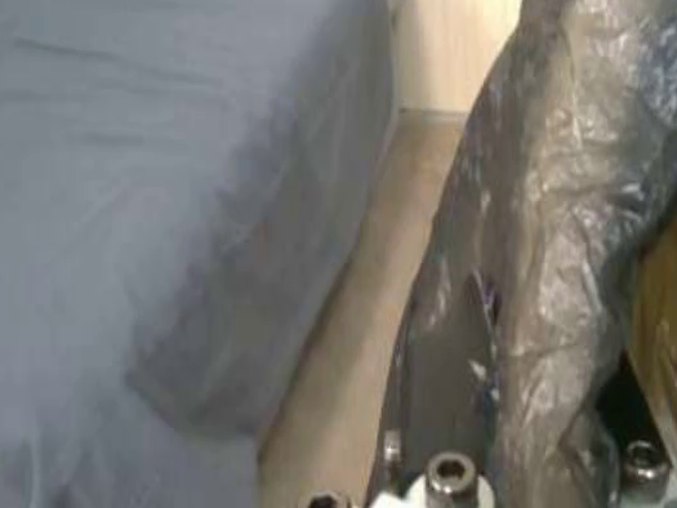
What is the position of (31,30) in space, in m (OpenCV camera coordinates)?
(-0.351, -0.192, 0.808)

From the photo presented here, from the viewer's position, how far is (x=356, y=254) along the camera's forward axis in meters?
0.929

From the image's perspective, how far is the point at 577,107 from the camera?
0.100 metres

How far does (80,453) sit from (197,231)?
15.9 centimetres

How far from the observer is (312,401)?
767 mm

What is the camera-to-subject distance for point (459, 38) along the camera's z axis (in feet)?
3.411

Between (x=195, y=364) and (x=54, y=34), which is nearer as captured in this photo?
(x=195, y=364)

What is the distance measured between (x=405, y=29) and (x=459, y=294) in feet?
3.220

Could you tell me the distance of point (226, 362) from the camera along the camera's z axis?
54.2cm

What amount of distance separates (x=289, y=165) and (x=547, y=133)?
537 millimetres

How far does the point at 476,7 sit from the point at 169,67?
0.523 m

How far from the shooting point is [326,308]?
0.867m

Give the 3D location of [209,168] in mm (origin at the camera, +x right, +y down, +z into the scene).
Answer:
(-107, -53, 568)

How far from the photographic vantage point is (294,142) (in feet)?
2.106

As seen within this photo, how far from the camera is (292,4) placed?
0.751 meters

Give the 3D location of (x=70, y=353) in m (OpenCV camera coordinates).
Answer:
(-0.176, 0.051, 0.447)

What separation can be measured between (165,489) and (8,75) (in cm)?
44.1

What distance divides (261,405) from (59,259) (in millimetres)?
194

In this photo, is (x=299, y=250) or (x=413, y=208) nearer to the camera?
(x=299, y=250)

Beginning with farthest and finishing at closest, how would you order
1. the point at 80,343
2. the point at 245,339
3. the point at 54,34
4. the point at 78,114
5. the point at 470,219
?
the point at 54,34 → the point at 78,114 → the point at 245,339 → the point at 80,343 → the point at 470,219

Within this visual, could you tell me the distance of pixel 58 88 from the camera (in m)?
0.700

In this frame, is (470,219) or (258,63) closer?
(470,219)

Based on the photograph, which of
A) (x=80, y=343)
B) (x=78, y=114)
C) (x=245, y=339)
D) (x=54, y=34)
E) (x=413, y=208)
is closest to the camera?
(x=80, y=343)
